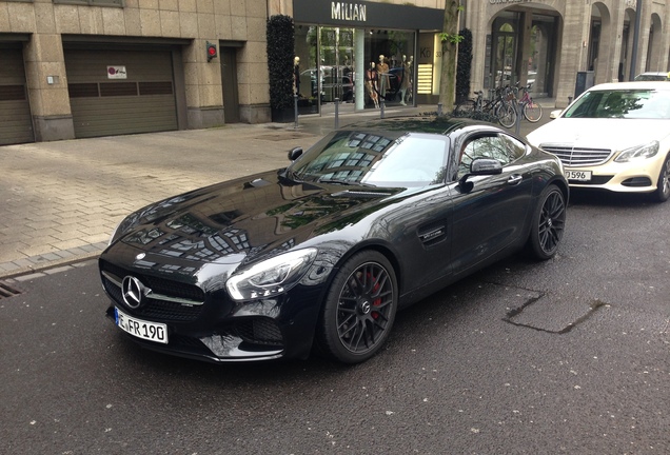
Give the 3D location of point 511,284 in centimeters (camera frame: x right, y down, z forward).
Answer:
(156, 51, 530)

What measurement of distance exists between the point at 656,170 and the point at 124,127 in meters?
13.1

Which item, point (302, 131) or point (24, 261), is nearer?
point (24, 261)

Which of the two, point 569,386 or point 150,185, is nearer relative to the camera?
point 569,386

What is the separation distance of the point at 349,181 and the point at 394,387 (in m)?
1.75

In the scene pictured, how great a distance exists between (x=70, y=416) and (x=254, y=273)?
1276 millimetres

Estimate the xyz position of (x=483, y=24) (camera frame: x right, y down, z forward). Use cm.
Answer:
(623, -853, 2522)

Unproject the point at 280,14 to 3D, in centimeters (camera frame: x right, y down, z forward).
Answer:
(-167, -657, 1845)

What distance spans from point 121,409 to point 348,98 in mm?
20137

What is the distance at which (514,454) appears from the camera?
292 centimetres

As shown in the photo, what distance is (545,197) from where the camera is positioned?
225 inches

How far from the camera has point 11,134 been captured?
1425cm

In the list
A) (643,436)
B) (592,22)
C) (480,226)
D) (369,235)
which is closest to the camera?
(643,436)

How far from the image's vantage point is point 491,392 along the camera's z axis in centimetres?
349

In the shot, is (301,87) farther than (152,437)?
Yes

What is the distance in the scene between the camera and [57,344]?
13.8ft

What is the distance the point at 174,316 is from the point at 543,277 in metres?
3.45

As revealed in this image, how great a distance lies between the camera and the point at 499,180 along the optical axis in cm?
511

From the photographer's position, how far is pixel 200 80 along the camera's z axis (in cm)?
1720

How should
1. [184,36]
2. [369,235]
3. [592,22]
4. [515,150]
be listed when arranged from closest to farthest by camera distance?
[369,235] < [515,150] < [184,36] < [592,22]

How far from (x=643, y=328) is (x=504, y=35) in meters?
27.3

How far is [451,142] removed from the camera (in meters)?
4.89

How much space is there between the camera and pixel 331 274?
140 inches
